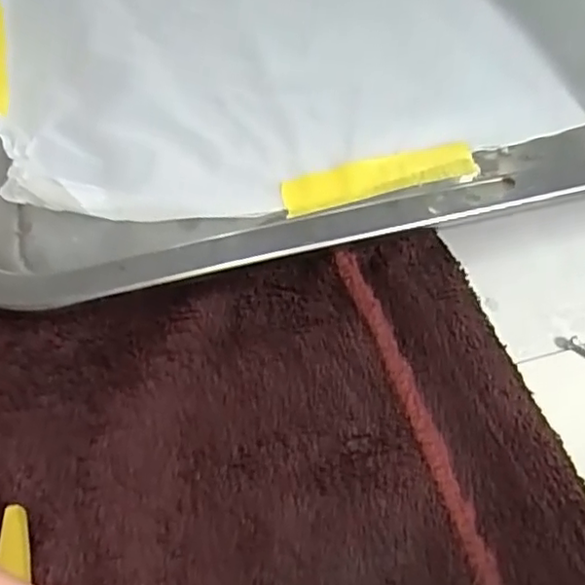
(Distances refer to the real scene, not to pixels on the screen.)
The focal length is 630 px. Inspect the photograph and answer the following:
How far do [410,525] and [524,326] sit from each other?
0.072m

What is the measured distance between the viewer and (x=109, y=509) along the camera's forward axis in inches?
5.46

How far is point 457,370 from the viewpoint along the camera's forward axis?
0.166 m

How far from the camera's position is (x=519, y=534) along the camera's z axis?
144 millimetres

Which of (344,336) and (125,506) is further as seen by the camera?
(344,336)

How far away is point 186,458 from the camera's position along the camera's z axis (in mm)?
151

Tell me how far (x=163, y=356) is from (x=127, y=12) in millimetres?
190

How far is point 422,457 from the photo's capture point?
0.151 m

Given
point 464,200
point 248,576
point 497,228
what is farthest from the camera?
point 497,228

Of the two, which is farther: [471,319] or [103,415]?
[471,319]

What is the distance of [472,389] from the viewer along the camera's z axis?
16.3 centimetres

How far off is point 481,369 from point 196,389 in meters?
0.073

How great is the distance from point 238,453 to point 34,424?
0.050 meters

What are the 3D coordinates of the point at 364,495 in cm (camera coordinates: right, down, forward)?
(1.6, 4.6, 14.7)

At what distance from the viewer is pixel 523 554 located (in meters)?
0.142

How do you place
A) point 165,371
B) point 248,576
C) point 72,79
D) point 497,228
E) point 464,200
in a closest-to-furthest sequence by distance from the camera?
point 248,576 < point 165,371 < point 464,200 < point 497,228 < point 72,79

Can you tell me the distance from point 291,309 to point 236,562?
6.6cm

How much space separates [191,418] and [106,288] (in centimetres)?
4.1

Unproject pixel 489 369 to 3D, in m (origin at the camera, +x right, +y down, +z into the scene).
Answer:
(0.049, 0.019, 0.164)

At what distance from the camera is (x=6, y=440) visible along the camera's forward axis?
0.485 feet

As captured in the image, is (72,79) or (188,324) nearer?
(188,324)

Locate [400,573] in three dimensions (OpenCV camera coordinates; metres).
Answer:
(0.023, 0.060, 0.138)

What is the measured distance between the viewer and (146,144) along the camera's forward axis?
224 millimetres
